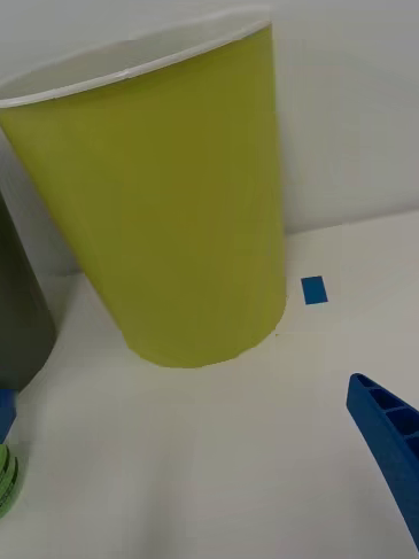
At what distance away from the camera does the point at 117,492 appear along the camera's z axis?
29.1 cm

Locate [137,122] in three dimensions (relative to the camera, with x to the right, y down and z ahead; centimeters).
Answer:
(-3.9, -8.4, 23.4)

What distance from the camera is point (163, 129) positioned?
0.241 metres

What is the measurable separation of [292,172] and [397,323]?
184mm

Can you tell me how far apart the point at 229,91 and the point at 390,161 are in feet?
0.875

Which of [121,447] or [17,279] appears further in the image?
[17,279]

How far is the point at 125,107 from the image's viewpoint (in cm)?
22.8

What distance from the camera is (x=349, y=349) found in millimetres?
347

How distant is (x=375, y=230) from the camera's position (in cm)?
46.3

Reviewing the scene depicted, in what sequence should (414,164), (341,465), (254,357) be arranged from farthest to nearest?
(414,164) > (254,357) > (341,465)

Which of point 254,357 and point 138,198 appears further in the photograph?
point 254,357

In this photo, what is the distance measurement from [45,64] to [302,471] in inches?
14.14

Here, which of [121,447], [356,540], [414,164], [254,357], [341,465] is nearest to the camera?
[356,540]

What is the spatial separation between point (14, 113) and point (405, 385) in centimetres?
30.0

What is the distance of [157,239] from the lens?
11.31 inches

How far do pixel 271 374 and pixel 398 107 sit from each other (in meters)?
0.278

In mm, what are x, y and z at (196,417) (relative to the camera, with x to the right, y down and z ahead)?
(-9, 99, 326)

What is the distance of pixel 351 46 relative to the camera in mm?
391

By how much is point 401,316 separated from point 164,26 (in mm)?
313

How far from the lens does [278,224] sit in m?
0.343

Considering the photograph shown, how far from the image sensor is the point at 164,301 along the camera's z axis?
322 millimetres

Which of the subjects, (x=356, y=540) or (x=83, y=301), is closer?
(x=356, y=540)

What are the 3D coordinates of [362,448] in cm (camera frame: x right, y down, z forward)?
(9.3, 10.3, 28.3)
